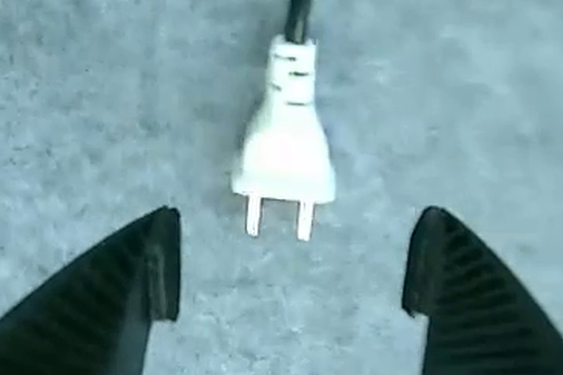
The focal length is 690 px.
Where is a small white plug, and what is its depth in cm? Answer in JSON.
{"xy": [284, 162], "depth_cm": 17.1}
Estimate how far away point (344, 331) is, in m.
0.199
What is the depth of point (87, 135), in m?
0.176
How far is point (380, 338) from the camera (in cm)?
20.0
